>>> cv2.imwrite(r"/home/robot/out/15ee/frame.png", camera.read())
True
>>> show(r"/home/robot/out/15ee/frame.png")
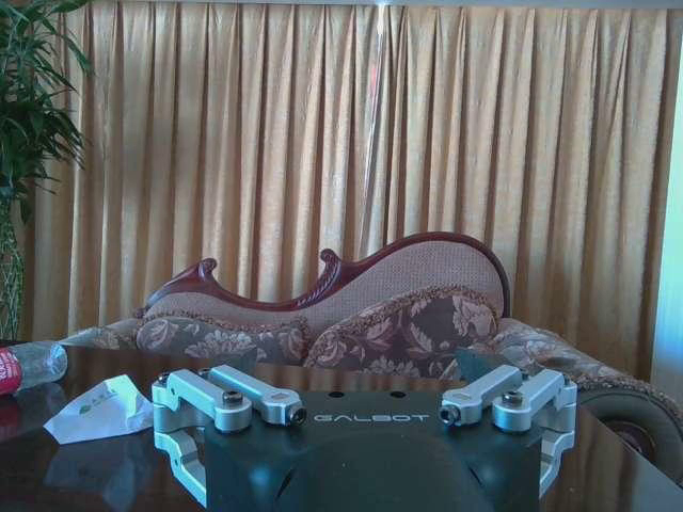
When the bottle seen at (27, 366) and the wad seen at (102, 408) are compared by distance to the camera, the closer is the wad.
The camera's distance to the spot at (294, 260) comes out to 248 centimeters.
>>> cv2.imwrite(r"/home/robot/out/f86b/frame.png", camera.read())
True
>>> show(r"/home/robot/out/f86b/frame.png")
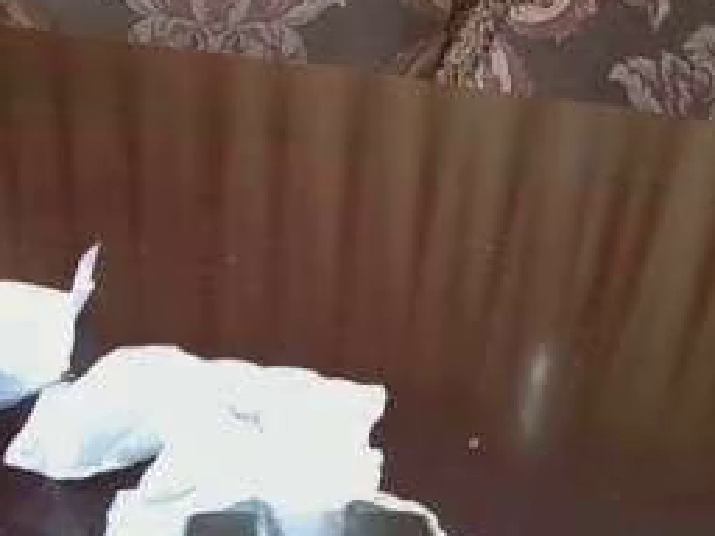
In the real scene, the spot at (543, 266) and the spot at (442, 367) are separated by 7 centimeters, point to point.
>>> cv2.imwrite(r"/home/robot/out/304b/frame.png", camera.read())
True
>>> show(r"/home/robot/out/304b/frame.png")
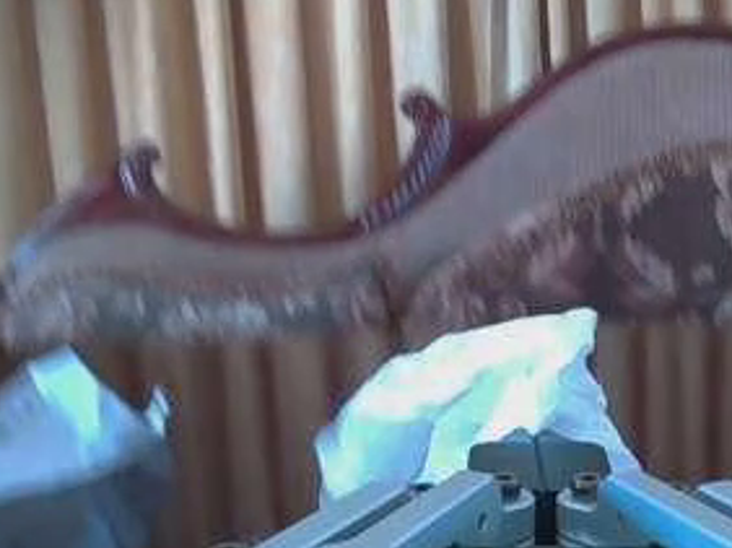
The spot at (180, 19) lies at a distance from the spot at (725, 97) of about 138 centimeters.
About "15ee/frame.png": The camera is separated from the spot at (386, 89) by 237 centimeters.
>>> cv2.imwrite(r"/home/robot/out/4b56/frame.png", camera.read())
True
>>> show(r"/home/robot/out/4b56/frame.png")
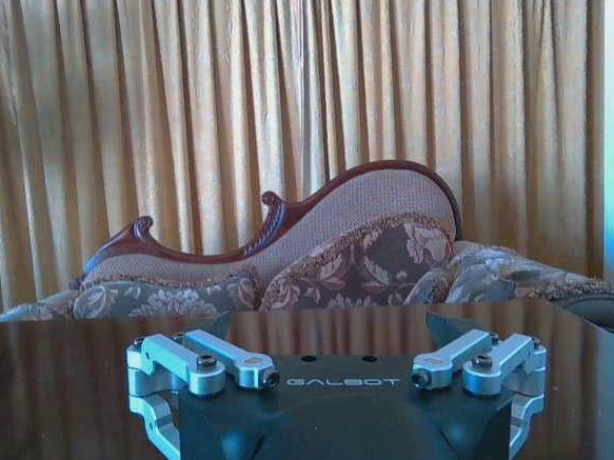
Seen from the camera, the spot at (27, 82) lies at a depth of 227 centimeters.
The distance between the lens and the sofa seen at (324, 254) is 154 centimeters.
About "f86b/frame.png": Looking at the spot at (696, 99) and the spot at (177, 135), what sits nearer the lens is the spot at (177, 135).
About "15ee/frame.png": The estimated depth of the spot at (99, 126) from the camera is 251 centimeters.
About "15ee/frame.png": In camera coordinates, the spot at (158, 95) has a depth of 248 centimeters.
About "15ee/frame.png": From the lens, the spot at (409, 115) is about 239 centimeters away.
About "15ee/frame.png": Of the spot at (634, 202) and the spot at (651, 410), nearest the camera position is the spot at (651, 410).
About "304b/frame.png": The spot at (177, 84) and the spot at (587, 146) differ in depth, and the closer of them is the spot at (587, 146).
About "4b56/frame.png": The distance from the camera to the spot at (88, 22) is 223 centimeters.
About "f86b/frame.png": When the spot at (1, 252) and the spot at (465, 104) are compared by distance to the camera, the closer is the spot at (1, 252).
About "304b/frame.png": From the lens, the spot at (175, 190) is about 263 centimeters away.
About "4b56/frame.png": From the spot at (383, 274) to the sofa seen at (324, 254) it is 23 centimeters.
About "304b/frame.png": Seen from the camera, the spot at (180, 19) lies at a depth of 256 centimeters.
